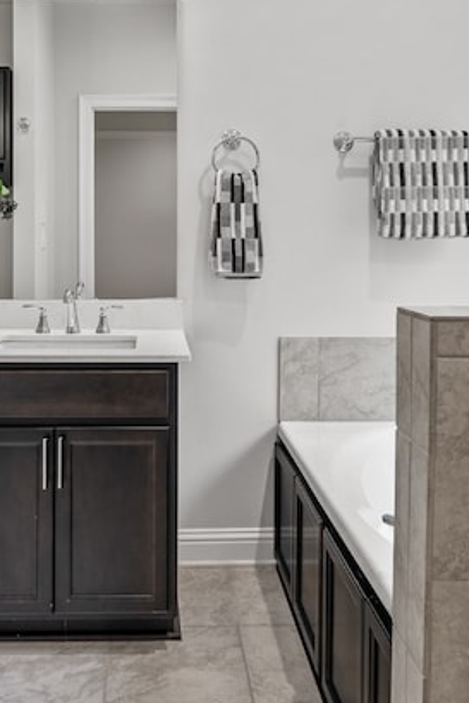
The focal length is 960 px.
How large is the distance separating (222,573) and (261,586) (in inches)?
7.0

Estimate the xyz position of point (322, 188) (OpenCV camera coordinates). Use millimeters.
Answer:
(307, -579, 3359)

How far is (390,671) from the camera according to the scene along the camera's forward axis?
5.90ft

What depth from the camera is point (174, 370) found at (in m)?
2.78

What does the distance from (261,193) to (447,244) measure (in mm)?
677

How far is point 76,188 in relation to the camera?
10.6ft

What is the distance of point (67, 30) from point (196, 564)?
1.92m

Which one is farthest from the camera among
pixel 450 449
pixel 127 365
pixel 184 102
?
pixel 184 102

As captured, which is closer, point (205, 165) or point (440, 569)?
point (440, 569)

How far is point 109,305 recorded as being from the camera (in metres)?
3.33

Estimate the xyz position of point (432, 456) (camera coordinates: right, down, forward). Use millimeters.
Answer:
(266, 137, 1367)

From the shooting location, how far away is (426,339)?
1.36 m

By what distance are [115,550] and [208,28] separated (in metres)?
1.76

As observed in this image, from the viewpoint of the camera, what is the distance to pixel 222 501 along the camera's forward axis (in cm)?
349

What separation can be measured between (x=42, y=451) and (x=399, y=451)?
147cm

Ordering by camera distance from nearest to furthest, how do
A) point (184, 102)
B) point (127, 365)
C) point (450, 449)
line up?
point (450, 449) → point (127, 365) → point (184, 102)

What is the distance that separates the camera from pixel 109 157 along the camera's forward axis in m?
3.23

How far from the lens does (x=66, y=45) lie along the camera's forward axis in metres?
3.18

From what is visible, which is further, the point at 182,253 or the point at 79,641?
the point at 182,253

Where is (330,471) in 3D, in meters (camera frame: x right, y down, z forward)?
(0.27, 0.33, 2.82)

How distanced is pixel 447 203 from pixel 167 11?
1167 millimetres

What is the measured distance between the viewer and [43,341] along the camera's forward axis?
3.16 meters
